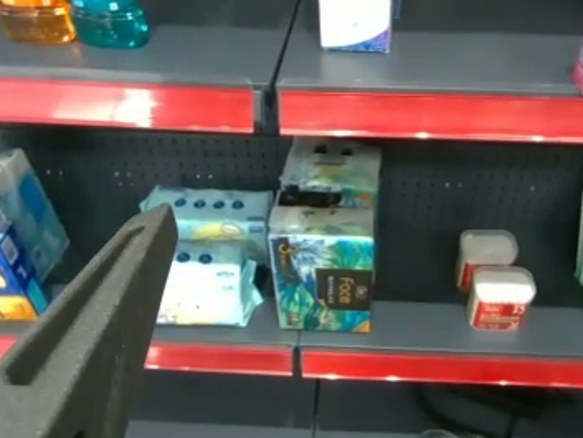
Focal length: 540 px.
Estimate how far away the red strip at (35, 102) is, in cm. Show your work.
Real span ≈ 4.1 cm
Endpoints: (35, 122), (37, 78)
Span in pixels = √((37 − 35)² + (122 − 78)²) = 44 px
Depth = focal length × real span ÷ span in pixels = 540 × 4.1 ÷ 44 = 50.3 cm
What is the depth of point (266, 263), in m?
0.817
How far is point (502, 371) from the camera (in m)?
0.764
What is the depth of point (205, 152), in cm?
88.5
